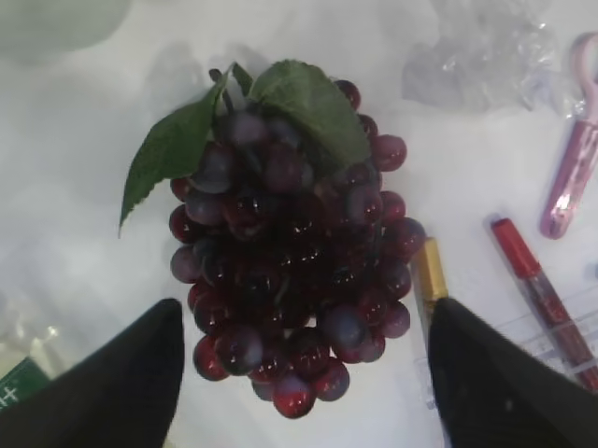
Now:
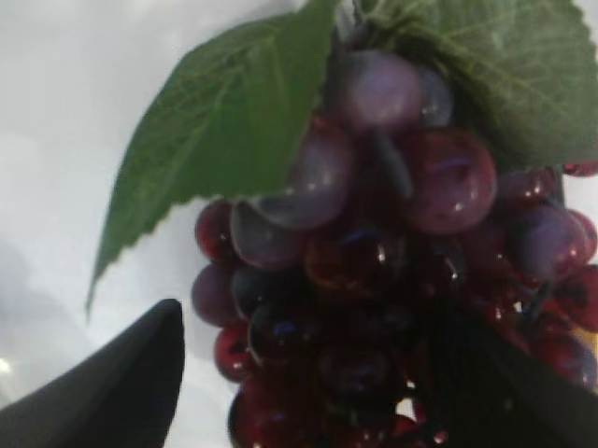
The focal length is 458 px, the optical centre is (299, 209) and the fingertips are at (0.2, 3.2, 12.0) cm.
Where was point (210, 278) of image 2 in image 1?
[182, 251]
